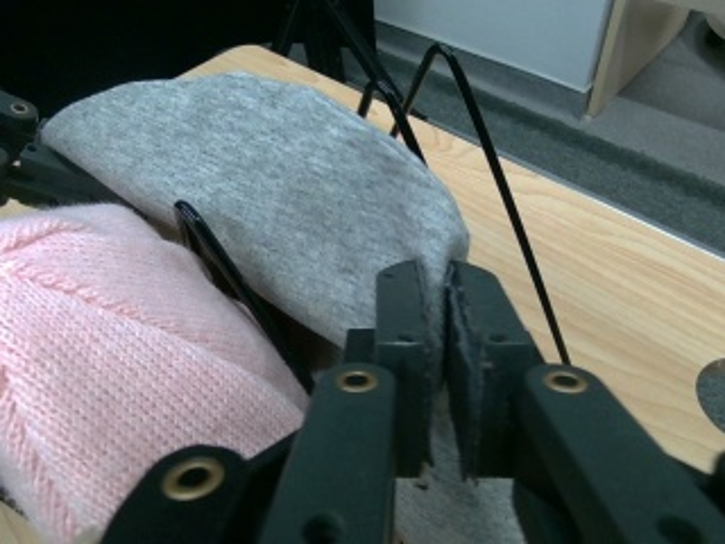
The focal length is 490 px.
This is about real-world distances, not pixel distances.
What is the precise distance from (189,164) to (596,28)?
130.2cm

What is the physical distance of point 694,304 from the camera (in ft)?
0.919

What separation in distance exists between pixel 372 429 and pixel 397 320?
0.028 meters

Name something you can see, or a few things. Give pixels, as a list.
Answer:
- pink hat [60, 329]

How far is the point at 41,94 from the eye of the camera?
1.282 meters

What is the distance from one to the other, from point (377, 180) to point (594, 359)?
20.1 centimetres

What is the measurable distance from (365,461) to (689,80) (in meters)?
1.718

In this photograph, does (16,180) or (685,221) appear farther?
(685,221)

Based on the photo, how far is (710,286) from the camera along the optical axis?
28.7 centimetres

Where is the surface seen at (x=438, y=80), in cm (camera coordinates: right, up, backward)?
(24.2, 60.7, -154.6)

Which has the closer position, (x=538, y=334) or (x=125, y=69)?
(x=538, y=334)

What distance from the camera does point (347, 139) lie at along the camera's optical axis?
13.8cm

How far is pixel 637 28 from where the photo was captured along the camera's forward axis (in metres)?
1.234

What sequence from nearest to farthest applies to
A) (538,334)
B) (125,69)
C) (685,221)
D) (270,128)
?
1. (270,128)
2. (538,334)
3. (685,221)
4. (125,69)

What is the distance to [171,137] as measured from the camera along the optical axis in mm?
162

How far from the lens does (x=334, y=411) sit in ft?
0.208

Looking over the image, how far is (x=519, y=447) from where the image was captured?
0.072 m

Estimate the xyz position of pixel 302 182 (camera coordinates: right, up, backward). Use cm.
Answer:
(-1.6, 2.5, -13.6)
